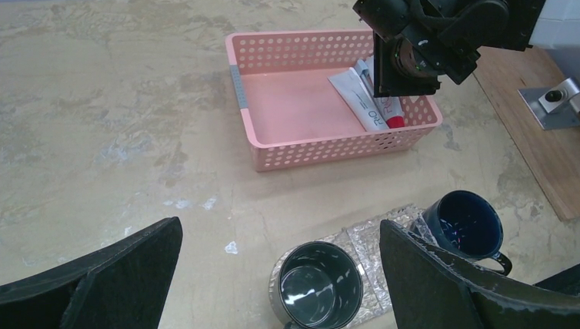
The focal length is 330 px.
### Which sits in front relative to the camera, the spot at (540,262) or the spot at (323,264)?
The spot at (323,264) is in front.

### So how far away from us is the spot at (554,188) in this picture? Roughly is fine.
0.56 metres, roughly.

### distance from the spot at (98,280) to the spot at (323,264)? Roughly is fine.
0.34 metres

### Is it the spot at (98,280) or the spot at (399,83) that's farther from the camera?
The spot at (399,83), I'd say.

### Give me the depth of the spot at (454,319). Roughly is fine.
Roughly 0.08 metres from the viewpoint.

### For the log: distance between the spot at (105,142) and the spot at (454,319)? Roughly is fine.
They're about 0.51 metres apart.

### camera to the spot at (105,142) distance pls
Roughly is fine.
It's 0.48 metres away.

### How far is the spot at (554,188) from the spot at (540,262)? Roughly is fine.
Approximately 0.15 metres.

